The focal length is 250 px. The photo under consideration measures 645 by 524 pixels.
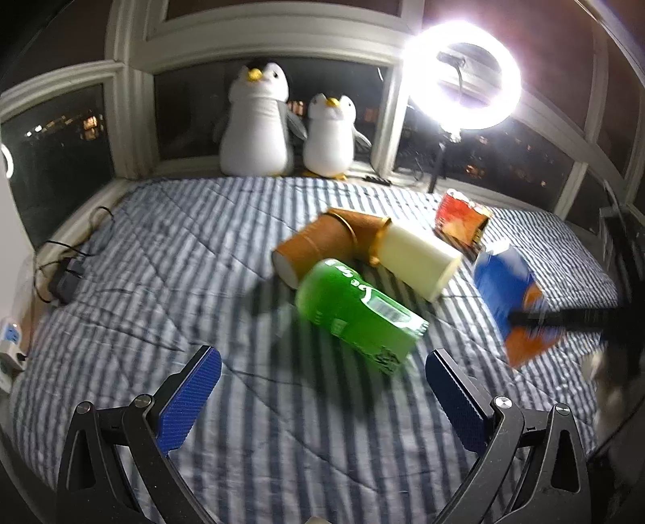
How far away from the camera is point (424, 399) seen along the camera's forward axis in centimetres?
20.4

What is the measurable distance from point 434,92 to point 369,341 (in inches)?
23.81

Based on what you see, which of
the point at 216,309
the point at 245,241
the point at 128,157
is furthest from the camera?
the point at 128,157

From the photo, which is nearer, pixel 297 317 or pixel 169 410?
pixel 169 410

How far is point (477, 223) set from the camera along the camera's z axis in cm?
36.0

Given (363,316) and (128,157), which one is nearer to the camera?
(363,316)

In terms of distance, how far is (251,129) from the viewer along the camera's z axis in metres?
0.445

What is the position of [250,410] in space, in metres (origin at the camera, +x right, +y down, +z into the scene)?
(-0.063, 0.117, 0.184)

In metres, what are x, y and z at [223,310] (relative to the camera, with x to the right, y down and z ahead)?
(-0.110, 0.040, 0.257)

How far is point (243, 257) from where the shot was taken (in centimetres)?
32.4

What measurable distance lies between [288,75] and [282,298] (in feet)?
1.802

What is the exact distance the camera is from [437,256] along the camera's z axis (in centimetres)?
26.5

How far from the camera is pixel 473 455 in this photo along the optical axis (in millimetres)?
156

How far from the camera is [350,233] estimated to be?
0.289 metres

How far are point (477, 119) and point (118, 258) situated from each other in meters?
0.777

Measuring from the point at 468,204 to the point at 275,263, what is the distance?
344 millimetres

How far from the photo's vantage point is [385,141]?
0.578 metres

